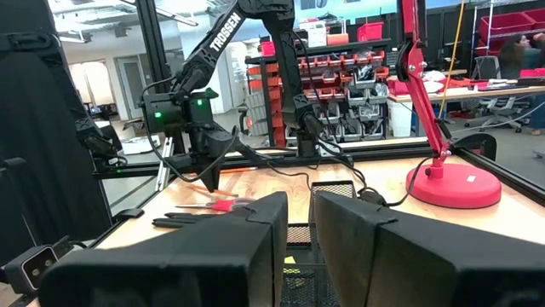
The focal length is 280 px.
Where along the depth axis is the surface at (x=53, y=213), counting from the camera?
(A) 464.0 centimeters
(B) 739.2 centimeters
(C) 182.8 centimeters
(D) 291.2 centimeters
(C) 182.8 centimeters
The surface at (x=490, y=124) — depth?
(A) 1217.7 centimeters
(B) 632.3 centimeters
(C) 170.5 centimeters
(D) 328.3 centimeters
(D) 328.3 centimeters
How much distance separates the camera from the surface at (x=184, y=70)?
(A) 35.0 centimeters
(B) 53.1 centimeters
(B) 53.1 centimeters
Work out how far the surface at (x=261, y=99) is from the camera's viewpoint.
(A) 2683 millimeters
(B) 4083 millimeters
(A) 2683 millimeters
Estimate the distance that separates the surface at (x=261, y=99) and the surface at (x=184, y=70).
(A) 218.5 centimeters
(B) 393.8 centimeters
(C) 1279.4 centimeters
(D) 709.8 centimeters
(A) 218.5 centimeters
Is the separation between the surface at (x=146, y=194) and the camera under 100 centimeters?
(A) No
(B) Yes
(A) No
